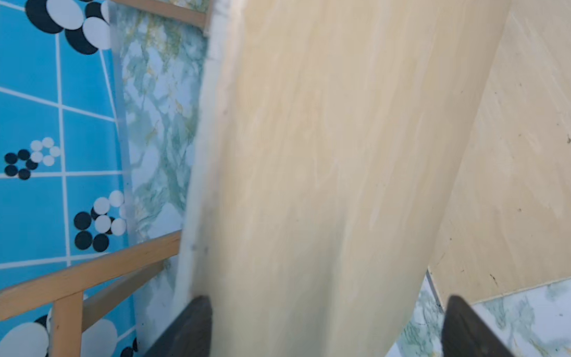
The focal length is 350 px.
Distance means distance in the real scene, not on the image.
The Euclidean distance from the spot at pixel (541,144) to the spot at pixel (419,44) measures 0.257 m.
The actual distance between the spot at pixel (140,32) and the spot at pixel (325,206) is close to 0.555 m.
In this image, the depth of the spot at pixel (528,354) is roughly 0.347 m.
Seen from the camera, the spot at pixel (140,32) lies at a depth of 0.573 m.
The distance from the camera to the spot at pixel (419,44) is 0.155 m.
